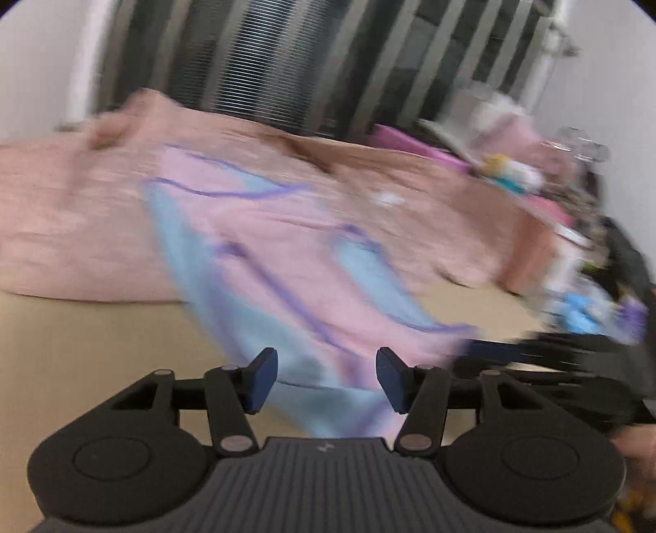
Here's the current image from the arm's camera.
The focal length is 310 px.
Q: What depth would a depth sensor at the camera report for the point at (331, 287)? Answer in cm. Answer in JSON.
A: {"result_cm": 30}
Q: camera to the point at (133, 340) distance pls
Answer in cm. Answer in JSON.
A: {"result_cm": 18}
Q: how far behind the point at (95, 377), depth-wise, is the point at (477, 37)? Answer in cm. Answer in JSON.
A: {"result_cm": 51}
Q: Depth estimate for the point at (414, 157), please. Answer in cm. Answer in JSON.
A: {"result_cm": 57}
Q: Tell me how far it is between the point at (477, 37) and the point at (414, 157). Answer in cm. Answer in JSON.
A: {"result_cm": 61}
